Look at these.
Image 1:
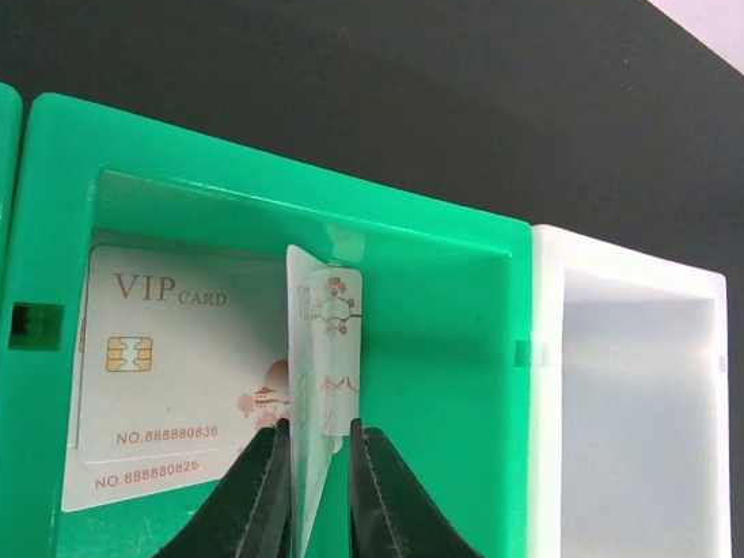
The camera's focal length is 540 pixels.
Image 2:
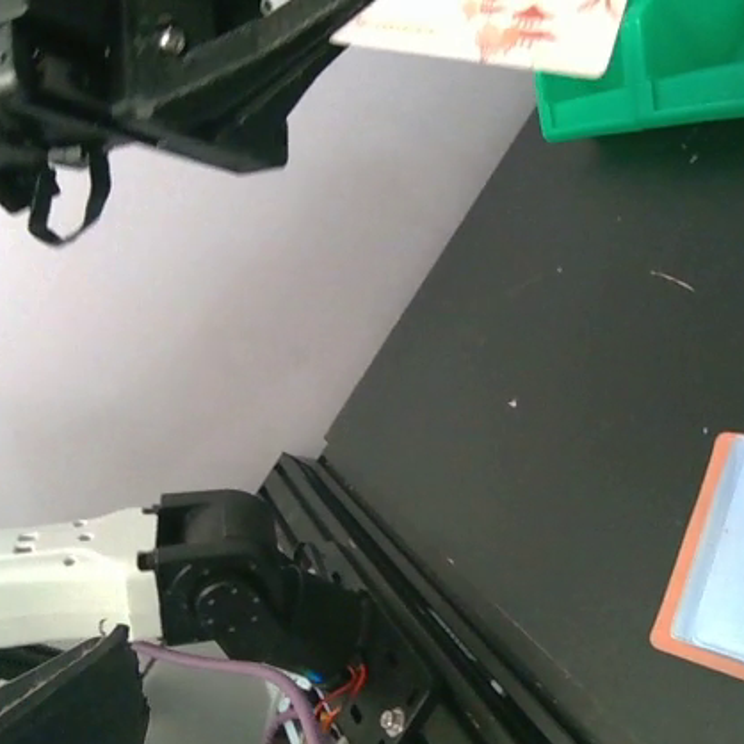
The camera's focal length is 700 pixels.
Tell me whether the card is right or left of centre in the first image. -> left
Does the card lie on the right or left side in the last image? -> right
